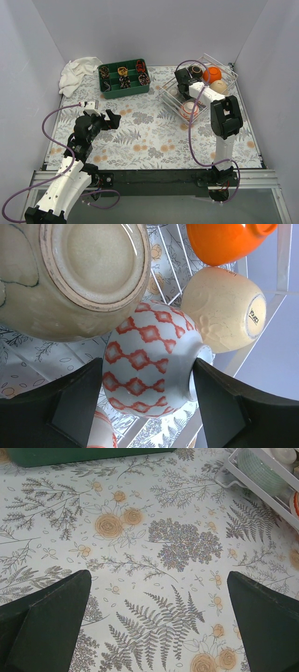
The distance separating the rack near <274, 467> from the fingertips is 341 mm.
